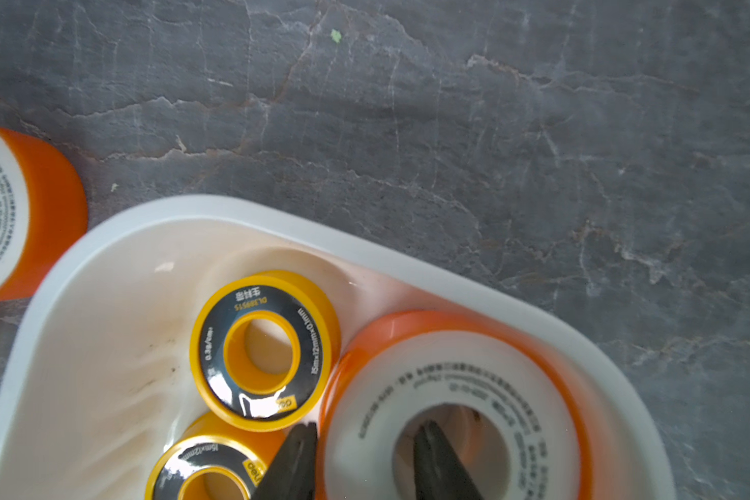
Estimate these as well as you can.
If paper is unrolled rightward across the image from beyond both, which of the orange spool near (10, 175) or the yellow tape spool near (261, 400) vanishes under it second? the yellow tape spool
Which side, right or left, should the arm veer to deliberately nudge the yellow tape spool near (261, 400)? left
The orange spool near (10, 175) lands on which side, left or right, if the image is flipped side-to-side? right
